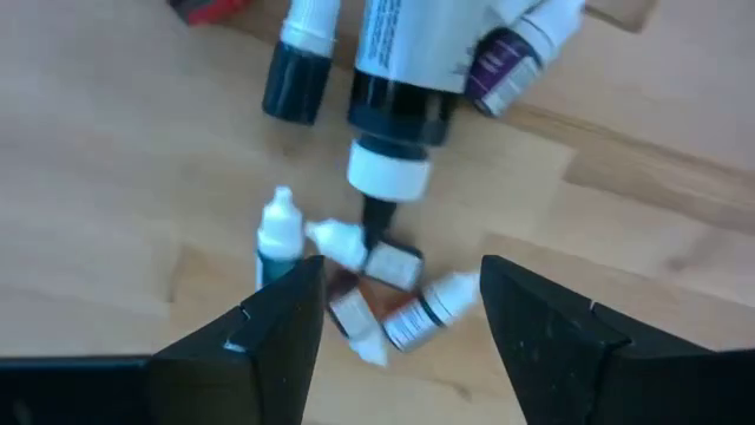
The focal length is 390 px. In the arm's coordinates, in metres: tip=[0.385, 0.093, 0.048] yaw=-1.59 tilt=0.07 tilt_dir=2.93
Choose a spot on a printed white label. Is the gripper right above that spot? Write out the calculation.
Printed white label: at (418, 39)
Spot straight below the gripper: (403, 202)
Error right in the image ≈ 0.001 m
Error up in the image ≈ 0.061 m
Image right, in the arm's axes = (cos(yaw), sin(yaw)) = (cos(-1.59), sin(-1.59)) = (-0.019, -1.000)
Image up, in the arm's axes = (-sin(yaw), cos(yaw)) = (1.000, -0.019)
Move = error right × image right + error up × image up = 0.001 × (-0.019, -1.000) + 0.061 × (1.000, -0.019) = (0.061, -0.002) m
Target = tip + move = (0.385, 0.093) + (0.061, -0.002) = (0.446, 0.091) m
Distance to move = √(0.061² + (-0.002)²) = 0.061 m
Lined up (within 0.02 m)? 0.061 ≥ 0.02, so no
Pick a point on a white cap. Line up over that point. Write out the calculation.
White cap: at (336, 236)
Spot straight below the gripper: (403, 202)
Error right in the image ≈ -0.026 m
Error up in the image ≈ -0.008 m
Image right, in the arm's axes = (cos(yaw), sin(yaw)) = (cos(-1.59), sin(-1.59)) = (-0.019, -1.000)
Image up, in the arm's axes = (-sin(yaw), cos(yaw)) = (1.000, -0.019)
Move = error right × image right + error up × image up = -0.026 × (-0.019, -1.000) + (-0.008) × (1.000, -0.019) = (-0.008, 0.026) m
Target = tip + move = (0.385, 0.093) + (-0.008, 0.026) = (0.377, 0.119) m
Distance to move = √((-0.008)² + 0.026²) = 0.027 m
Already lined up (within 0.02 m)? 0.027 ≥ 0.02, so no
